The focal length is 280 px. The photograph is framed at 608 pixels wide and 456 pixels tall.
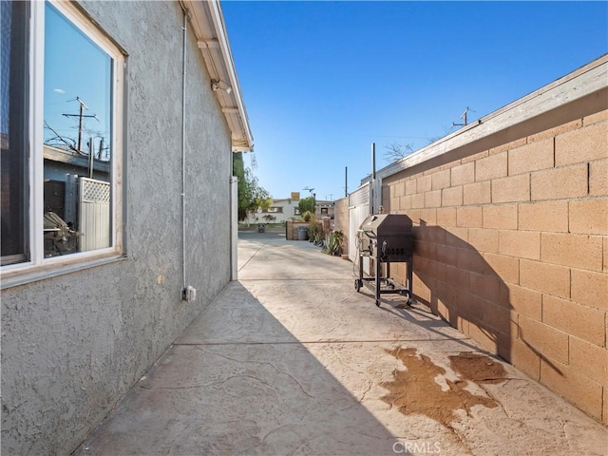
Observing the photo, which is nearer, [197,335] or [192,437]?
[192,437]

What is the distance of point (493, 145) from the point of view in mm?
2844

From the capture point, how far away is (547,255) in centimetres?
225

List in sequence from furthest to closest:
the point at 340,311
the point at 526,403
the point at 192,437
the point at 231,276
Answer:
1. the point at 231,276
2. the point at 340,311
3. the point at 526,403
4. the point at 192,437

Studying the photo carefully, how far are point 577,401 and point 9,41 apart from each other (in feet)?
13.0

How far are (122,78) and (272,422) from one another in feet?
8.77

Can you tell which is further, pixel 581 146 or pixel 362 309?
pixel 362 309

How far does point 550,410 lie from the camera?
1.97 m

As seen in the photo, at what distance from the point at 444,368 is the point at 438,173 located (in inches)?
96.0

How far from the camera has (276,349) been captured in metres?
2.93

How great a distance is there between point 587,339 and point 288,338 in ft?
8.21

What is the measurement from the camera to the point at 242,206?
23109 millimetres

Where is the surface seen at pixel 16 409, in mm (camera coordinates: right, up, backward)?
(-1270, -804, -1254)

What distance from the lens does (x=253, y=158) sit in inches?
779

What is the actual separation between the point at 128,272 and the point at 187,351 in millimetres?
1166

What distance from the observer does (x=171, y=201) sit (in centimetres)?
296

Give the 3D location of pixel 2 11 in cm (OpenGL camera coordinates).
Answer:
(-134, 96, -126)

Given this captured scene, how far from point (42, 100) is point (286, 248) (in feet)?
37.4

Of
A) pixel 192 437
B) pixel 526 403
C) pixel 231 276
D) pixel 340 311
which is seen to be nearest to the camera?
pixel 192 437

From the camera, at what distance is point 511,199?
2.61 m

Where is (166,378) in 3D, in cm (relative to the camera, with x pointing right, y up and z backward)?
(-115, -126, -238)

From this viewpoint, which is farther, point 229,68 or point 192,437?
point 229,68

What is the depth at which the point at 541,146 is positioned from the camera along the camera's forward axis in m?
2.31
